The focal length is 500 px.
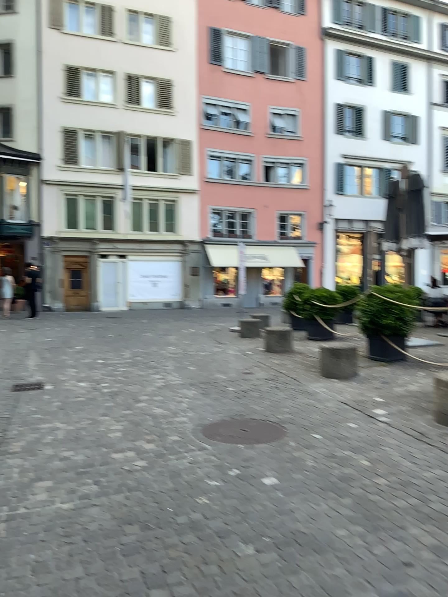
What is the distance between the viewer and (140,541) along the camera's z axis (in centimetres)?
255

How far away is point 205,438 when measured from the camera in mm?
4094

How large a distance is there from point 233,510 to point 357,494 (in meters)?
0.79

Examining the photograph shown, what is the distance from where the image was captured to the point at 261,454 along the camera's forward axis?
12.4ft

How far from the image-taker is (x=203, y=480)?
10.7 feet

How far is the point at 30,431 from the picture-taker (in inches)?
178

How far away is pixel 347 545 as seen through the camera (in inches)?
96.2

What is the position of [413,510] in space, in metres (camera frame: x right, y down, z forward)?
(1.07, 1.23, 2.81)

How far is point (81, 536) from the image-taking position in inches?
103

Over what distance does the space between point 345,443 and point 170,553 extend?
6.79 feet

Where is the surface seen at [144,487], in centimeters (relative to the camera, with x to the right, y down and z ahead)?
(-50, 125, 319)

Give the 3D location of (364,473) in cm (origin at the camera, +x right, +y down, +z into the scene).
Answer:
(96, 124, 341)

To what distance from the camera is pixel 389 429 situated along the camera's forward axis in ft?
14.7

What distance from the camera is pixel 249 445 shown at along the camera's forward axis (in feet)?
12.8
